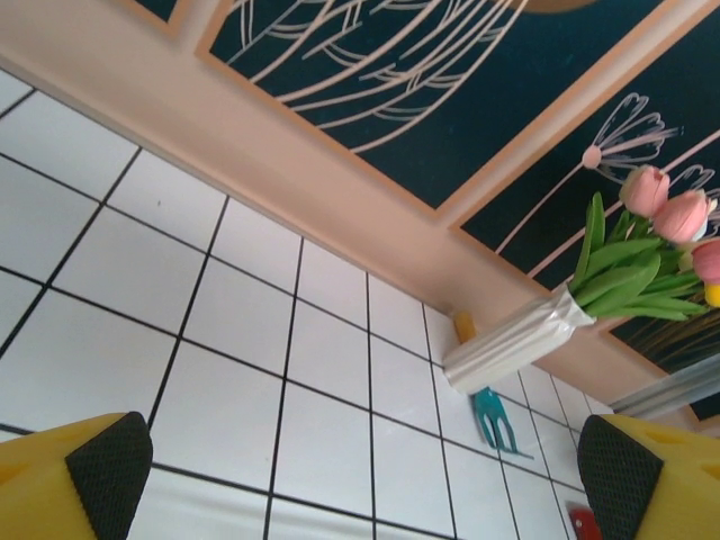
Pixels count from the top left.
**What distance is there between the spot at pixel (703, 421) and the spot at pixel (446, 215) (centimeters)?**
63.5 cm

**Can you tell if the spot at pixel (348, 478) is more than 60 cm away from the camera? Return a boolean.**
False

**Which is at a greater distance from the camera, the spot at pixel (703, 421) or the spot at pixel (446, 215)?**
The spot at pixel (703, 421)

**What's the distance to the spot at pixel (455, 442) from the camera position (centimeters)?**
49.7 cm

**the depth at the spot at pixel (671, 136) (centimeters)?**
49.1 cm

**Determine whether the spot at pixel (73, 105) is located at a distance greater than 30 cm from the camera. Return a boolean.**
True

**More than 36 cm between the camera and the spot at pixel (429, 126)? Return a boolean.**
True

